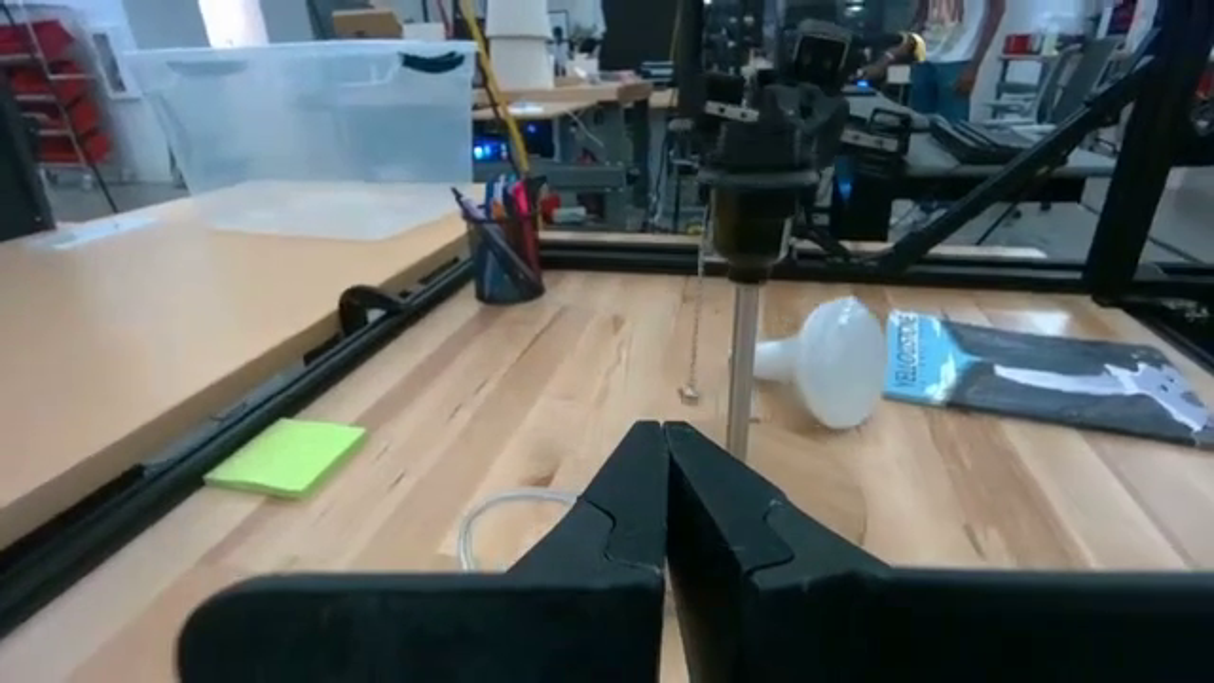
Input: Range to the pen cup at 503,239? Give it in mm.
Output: 658 millimetres.
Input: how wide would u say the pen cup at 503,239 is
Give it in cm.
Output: Close to 7.0 centimetres.
